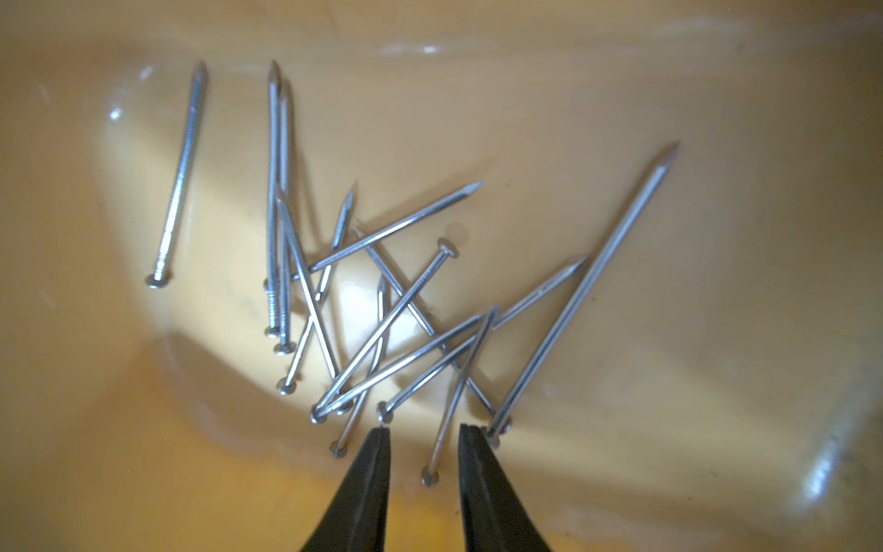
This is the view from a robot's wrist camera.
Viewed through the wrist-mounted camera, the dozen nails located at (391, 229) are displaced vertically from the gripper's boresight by 6 cm up.
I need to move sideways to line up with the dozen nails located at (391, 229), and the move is 1 cm to the left.
